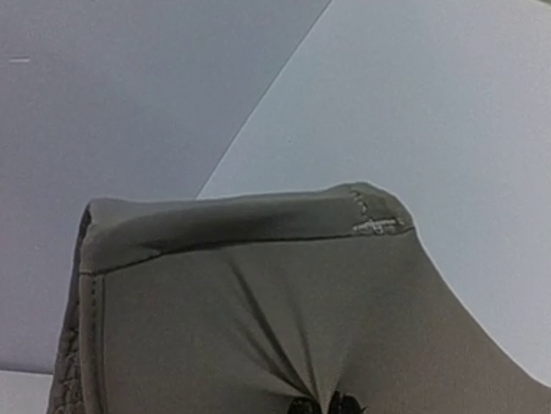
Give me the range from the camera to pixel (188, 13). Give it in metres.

0.628 metres

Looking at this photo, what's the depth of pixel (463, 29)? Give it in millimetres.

632 millimetres

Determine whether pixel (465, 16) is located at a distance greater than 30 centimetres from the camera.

yes

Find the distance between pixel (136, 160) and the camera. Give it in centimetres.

70.1 centimetres

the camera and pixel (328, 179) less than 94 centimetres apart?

yes

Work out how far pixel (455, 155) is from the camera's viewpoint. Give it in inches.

23.6 inches

